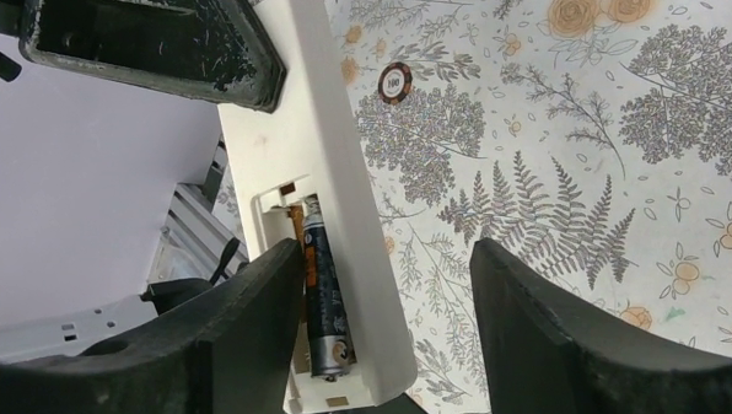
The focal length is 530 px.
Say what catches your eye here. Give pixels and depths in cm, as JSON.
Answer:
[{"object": "remote", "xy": [300, 149], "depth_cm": 14.2}]

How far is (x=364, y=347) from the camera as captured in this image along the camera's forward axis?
0.436 ft

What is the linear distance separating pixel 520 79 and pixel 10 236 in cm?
62.1

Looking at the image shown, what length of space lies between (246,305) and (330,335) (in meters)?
0.043

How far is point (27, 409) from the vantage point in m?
0.045

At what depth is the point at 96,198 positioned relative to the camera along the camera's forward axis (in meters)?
0.709

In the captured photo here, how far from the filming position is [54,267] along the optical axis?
27.96 inches

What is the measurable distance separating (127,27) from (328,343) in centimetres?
11.3

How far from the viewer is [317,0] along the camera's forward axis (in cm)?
15.5

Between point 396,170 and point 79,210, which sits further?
point 79,210

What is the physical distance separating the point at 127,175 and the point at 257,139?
0.643 meters

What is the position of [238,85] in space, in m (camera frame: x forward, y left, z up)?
(0.142, 0.034, 0.033)

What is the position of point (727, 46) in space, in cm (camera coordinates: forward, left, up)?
(30.7, -22.0, 9.8)

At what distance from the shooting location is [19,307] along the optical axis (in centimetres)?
70.2

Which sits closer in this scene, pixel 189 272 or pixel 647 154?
pixel 647 154

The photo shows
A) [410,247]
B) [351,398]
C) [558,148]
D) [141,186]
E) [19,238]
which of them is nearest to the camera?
[351,398]

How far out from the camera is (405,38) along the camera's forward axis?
0.490 meters

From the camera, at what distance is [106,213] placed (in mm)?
726
